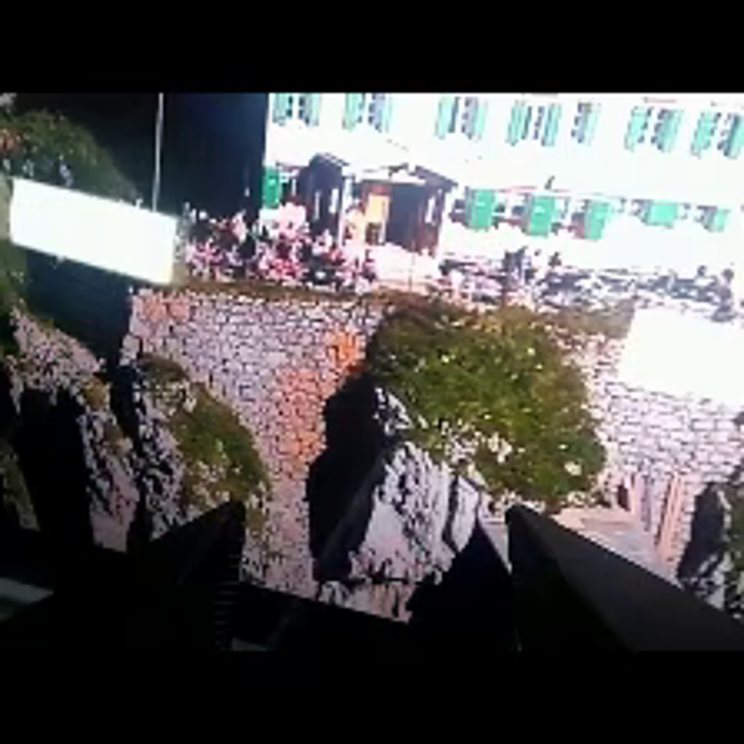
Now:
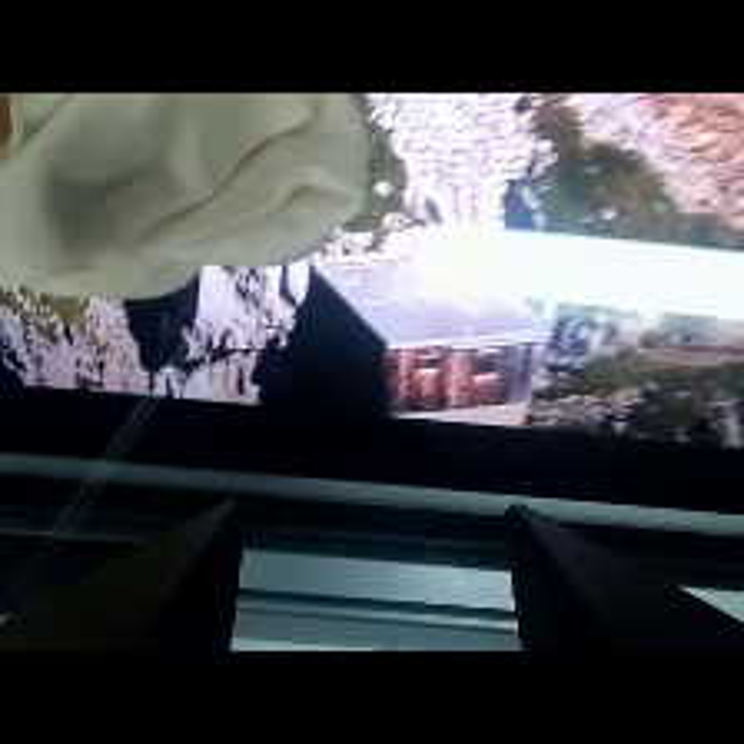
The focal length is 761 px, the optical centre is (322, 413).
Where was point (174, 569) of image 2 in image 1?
on the gripper
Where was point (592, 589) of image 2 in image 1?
on the gripper
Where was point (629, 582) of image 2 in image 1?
on the gripper
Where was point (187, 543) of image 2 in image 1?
on the gripper
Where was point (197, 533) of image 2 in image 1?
on the gripper
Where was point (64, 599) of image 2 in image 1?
on the gripper
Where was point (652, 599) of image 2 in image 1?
on the gripper
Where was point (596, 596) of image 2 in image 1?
on the gripper
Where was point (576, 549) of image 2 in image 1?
on the gripper
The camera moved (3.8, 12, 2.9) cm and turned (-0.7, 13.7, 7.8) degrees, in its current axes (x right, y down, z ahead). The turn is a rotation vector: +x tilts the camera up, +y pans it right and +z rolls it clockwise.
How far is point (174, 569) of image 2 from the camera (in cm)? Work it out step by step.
Match in image 1: it moves with the camera, so can't triangulate
Estimated depth ≈ 13.0 cm
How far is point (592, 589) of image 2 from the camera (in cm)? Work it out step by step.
Match in image 1: it moves with the camera, so can't triangulate
Estimated depth ≈ 12.5 cm
